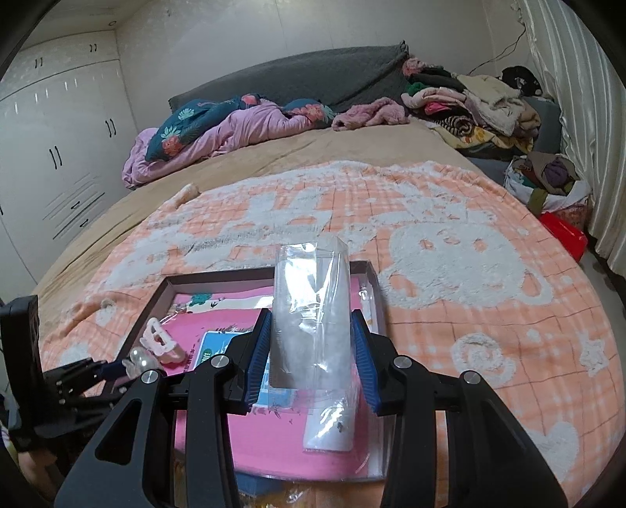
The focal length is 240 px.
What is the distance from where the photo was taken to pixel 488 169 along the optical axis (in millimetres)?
1072

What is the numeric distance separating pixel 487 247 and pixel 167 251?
595 millimetres

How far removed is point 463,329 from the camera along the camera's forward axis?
0.21 meters

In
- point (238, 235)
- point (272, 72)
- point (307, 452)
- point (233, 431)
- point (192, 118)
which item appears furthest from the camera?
point (272, 72)

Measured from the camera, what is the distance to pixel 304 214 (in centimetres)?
47.1

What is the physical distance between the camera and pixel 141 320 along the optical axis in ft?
0.86

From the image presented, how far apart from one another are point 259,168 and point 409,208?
1.964ft

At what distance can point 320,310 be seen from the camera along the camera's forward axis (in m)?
0.12

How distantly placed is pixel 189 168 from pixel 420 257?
54.44 inches

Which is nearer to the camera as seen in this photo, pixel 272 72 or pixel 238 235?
pixel 238 235

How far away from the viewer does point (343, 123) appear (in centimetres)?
113.5

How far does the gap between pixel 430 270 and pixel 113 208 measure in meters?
1.60

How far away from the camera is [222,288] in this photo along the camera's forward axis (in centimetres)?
32.2

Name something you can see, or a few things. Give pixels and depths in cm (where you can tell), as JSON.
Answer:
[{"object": "pearl clip", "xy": [139, 358], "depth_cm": 16.6}, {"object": "clear plastic sleeve", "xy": [311, 309]}]

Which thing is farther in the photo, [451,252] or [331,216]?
[331,216]

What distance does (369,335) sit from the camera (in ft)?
0.31

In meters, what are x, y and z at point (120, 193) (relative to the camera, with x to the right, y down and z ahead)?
(-2.034, -0.677, 1.904)

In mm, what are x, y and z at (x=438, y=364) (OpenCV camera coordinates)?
(120, 102, 188)
